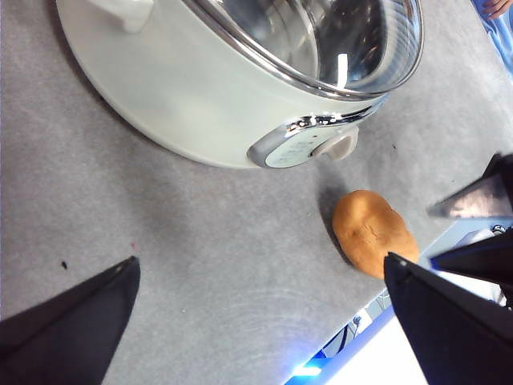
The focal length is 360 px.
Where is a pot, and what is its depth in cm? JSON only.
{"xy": [201, 96], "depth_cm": 20.5}
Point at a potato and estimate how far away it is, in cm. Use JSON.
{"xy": [374, 233], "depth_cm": 33.6}
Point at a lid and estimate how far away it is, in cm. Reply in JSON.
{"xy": [337, 41], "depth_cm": 33.5}
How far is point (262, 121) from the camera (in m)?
0.218
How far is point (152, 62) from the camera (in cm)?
19.8
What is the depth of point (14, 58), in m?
0.247
